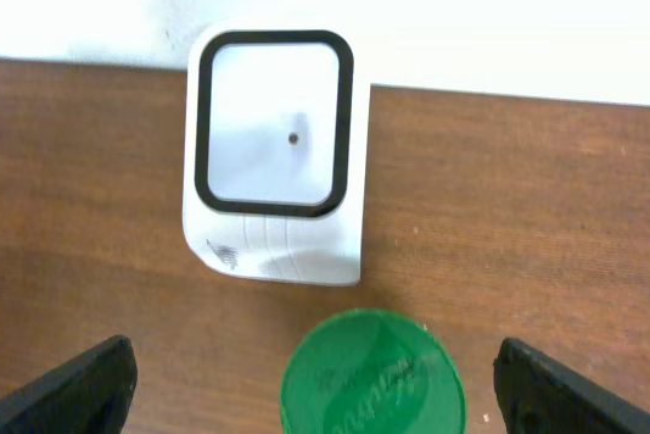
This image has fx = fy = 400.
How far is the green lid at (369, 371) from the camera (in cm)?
14.2
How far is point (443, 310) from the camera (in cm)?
22.4
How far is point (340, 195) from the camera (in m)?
0.179
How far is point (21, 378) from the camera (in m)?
0.248
